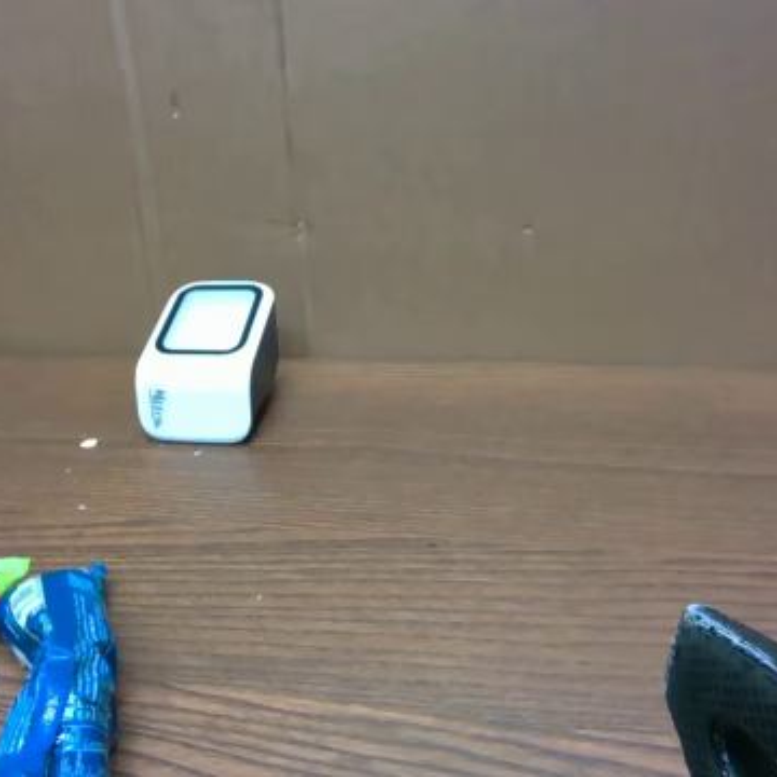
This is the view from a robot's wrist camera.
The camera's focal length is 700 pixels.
(1) If the image were rotated 180 degrees, which side of the blue foil packet at pixel <57, 741> would the white rounded-square plastic scanner at pixel <206, 367> be on, right or left?
Solution: left
(2) If this photo were flipped top-to-bottom, would the blue foil packet at pixel <57, 741> appear to the right or left of the white rounded-square plastic scanner at pixel <206, 367>?
Solution: left
